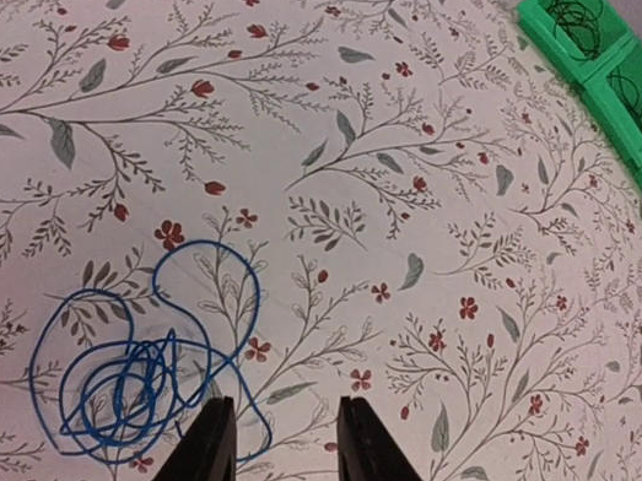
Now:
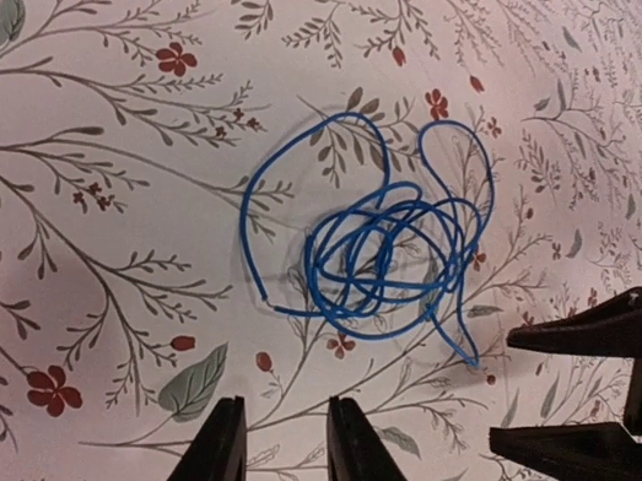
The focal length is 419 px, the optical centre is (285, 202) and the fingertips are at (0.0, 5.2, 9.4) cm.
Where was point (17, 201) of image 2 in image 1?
out of view
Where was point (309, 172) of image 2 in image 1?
[68, 346]
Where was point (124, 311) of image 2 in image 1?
out of view
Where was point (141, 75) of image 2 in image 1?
out of view
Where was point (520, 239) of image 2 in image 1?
[316, 308]
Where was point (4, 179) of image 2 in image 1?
out of view
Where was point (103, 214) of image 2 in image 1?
out of view
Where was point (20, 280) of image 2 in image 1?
out of view
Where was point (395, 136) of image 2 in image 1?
[132, 286]
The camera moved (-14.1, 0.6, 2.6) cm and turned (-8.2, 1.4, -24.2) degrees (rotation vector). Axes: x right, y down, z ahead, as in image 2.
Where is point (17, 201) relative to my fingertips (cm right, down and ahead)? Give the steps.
In image 1: out of view, so can't triangulate
Depth by eye ≈ 12.0 cm
Right of the camera ≈ -8.9 cm
Down from the camera ≈ 0.0 cm
From the fingertips = (right, down, depth) - fingertips = (-8.9, 0.0, 12.0) - (0.0, 5.2, 9.4) = (-8.9, -5.2, 2.6) cm
Would closing now pinch that exact spot? no
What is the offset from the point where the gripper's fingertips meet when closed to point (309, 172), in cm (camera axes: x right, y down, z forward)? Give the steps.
In image 1: (68, 346)
Lens distortion: too large to triangulate
Depth by eye ≈ 16.4 cm
Right of the camera = (x - centre x) × depth / focal length = (309 - 285) × 16.4 / 419 = 0.9 cm
Down from the camera = (y - centre y) × depth / focal length = (172 - 202) × 16.4 / 419 = -1.2 cm
From the fingertips = (right, down, depth) - fingertips = (0.9, -1.2, 16.4) - (0.0, 5.2, 9.4) = (0.9, -6.4, 7.0) cm
Would closing now pinch that exact spot? no
